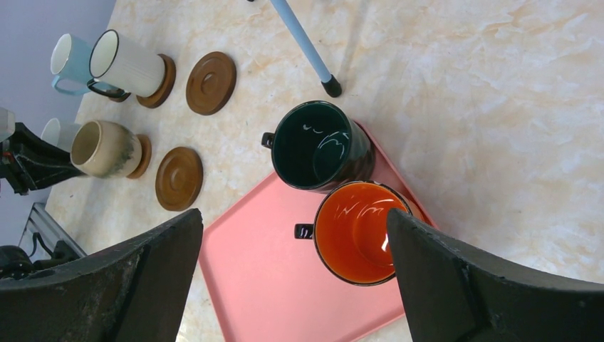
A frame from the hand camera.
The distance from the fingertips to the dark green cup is 231 mm.
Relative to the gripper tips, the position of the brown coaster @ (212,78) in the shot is higher.
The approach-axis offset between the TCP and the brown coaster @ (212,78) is 375 mm.
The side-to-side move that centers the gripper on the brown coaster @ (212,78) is 146 mm left.
